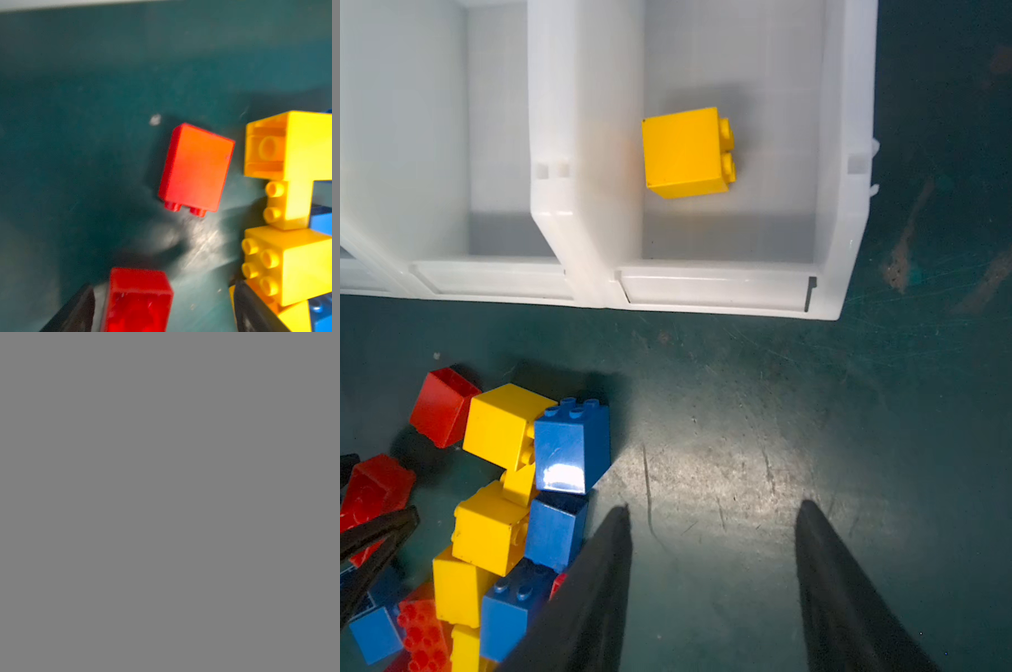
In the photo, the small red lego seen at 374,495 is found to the left of the gripper.
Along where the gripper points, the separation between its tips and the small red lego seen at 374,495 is 12.0 centimetres.
